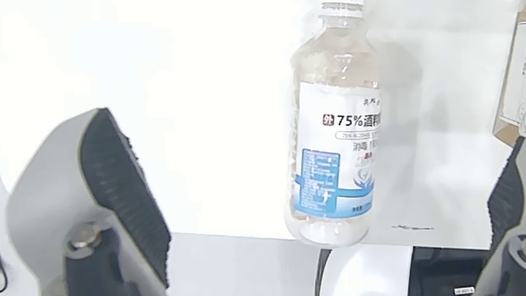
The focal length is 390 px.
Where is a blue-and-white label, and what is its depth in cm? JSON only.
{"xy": [336, 137], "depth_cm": 24.8}
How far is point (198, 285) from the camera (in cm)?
103.0
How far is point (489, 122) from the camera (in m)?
0.31
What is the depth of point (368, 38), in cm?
29.8
